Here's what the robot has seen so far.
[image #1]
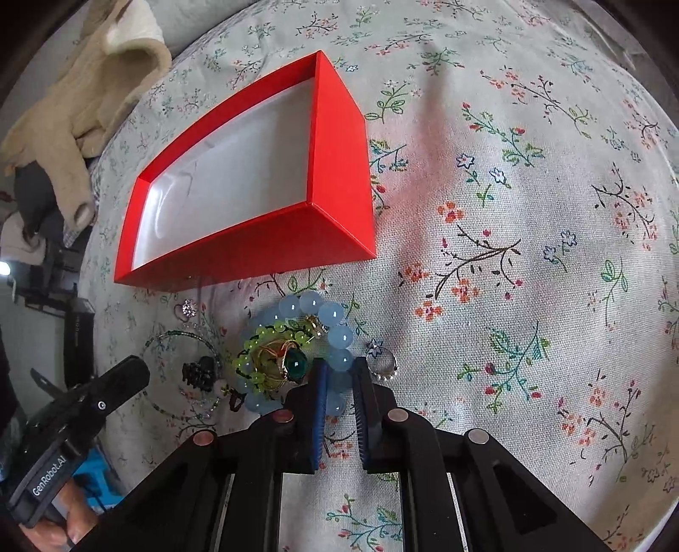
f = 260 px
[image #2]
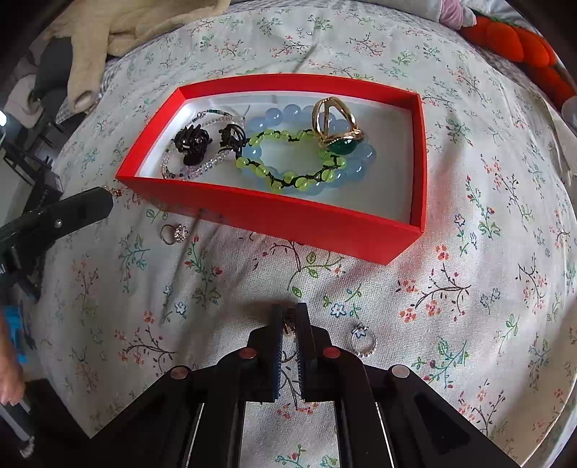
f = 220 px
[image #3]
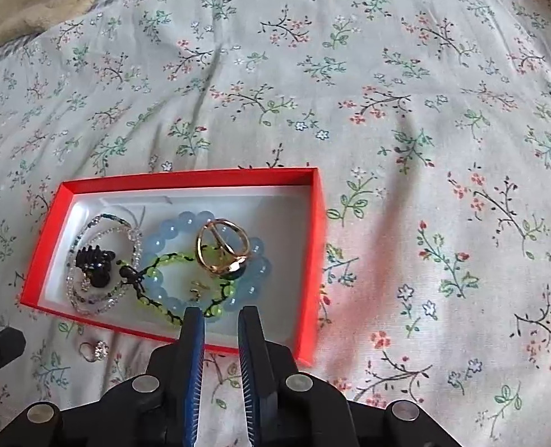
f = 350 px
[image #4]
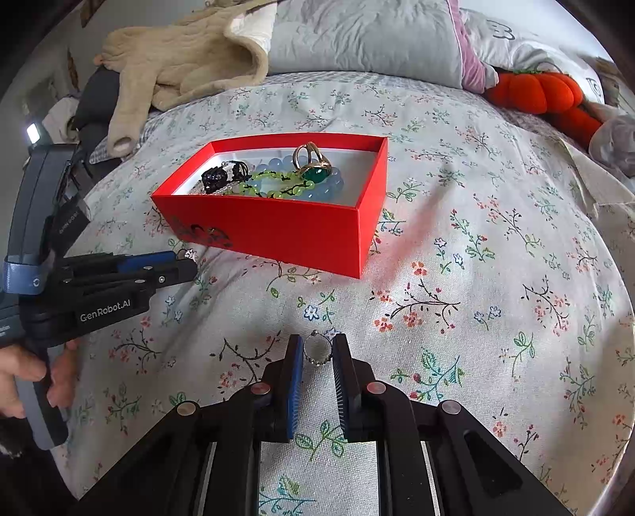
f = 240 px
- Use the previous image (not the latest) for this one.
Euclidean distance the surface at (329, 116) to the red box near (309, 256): 0.143 m.
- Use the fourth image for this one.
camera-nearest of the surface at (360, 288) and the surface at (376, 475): The surface at (376, 475).
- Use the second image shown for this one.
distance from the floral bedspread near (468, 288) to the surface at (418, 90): 0.202 m.
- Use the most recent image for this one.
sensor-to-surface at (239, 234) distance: 0.162 m.
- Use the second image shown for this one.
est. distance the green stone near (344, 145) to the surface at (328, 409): 0.140 m.
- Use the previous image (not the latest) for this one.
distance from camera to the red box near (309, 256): 0.149 m.
